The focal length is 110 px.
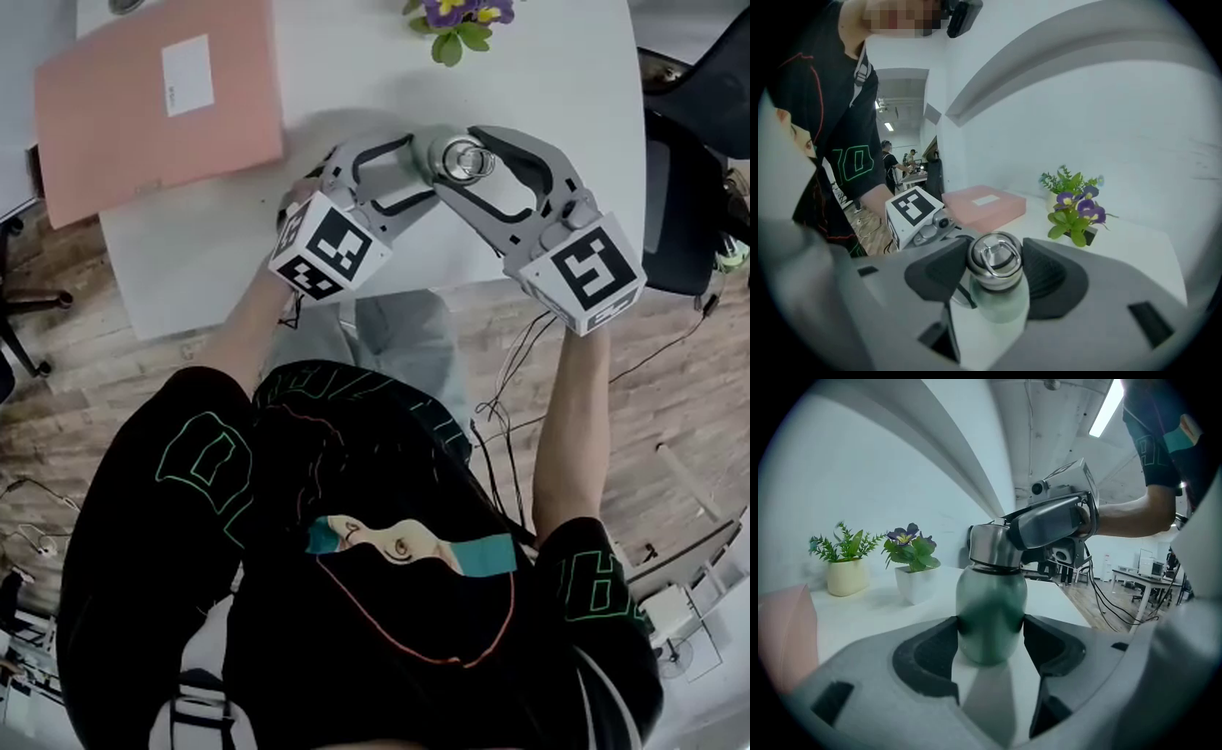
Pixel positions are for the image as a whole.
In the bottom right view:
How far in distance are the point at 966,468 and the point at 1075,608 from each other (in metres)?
1.00

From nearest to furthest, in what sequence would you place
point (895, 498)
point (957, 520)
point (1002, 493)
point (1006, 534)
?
point (1006, 534), point (895, 498), point (957, 520), point (1002, 493)

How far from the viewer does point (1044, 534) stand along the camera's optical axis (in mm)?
69

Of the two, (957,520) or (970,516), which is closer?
(957,520)

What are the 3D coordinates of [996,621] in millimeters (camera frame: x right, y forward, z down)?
(5, 72, 42)

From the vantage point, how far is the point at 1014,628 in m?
0.08

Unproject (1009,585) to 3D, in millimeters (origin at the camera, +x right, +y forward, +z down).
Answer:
(14, 72, 15)

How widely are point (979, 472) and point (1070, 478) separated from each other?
0.88 m

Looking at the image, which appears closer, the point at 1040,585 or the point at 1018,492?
the point at 1040,585

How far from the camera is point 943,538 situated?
64.4 centimetres

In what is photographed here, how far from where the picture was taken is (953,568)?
1.668 feet

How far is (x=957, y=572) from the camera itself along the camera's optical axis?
466 millimetres

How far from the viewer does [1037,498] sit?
0.15 m

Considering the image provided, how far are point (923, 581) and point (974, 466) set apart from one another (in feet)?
2.81

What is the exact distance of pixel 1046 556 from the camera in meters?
0.17

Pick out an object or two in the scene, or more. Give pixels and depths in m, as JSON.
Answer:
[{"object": "upright matte green travel cup", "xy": [990, 614], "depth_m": 0.071}]

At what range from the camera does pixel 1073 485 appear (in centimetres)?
9.3

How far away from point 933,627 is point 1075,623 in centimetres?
23.0
